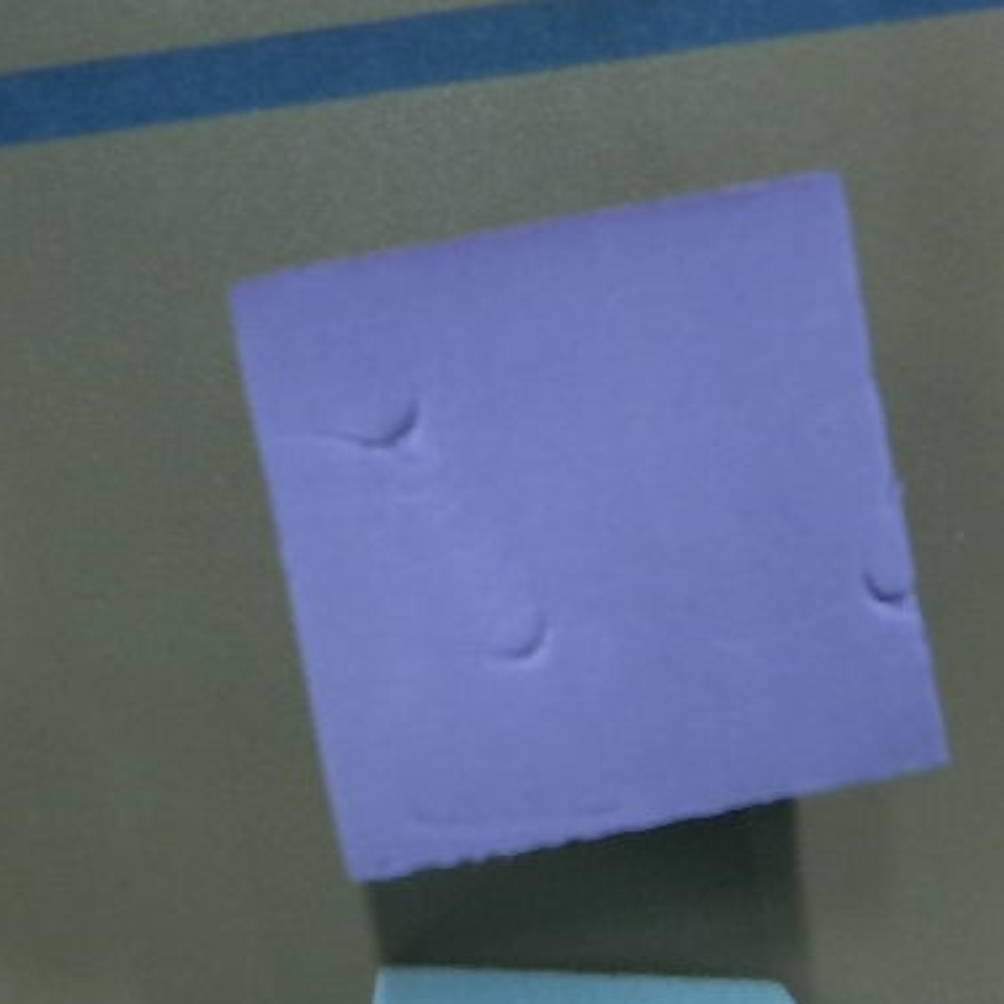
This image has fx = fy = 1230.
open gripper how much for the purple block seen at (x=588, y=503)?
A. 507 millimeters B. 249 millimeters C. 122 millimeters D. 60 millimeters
D
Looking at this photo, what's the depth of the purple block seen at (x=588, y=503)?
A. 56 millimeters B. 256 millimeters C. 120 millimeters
C
